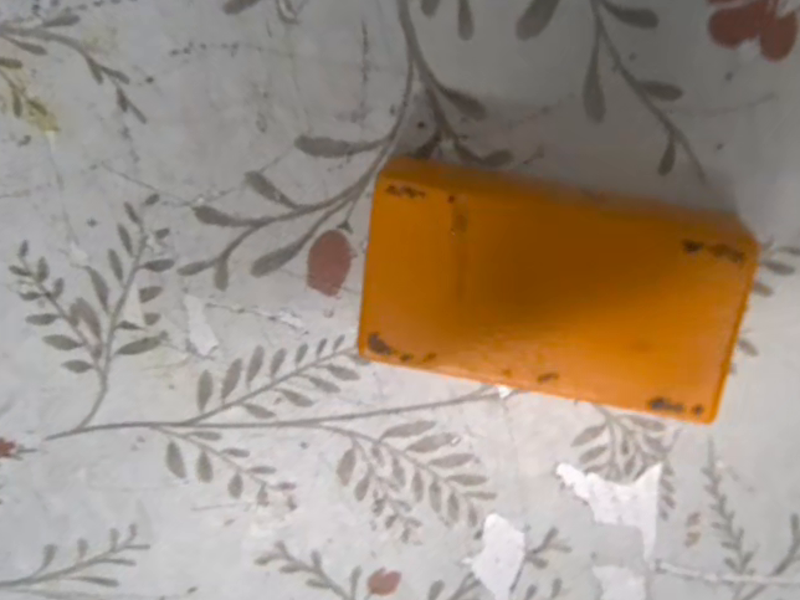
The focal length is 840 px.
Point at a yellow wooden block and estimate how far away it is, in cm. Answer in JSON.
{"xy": [553, 290], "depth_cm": 12.6}
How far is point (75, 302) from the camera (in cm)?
14.5
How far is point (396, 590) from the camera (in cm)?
16.1
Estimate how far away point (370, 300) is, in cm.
12.8
